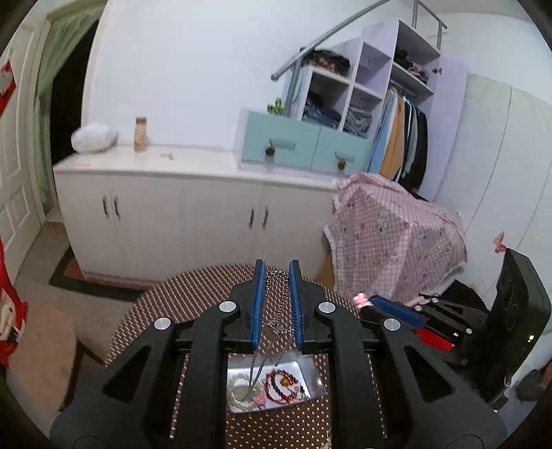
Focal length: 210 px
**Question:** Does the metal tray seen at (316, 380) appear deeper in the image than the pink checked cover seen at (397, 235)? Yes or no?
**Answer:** No

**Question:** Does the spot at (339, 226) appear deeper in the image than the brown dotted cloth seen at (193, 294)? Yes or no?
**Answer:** Yes

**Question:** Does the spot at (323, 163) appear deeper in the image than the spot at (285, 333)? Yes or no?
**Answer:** Yes

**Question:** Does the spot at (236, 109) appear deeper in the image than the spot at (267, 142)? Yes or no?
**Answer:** Yes

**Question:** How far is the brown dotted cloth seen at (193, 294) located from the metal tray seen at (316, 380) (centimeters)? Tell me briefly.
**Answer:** About 30.4 cm apart.

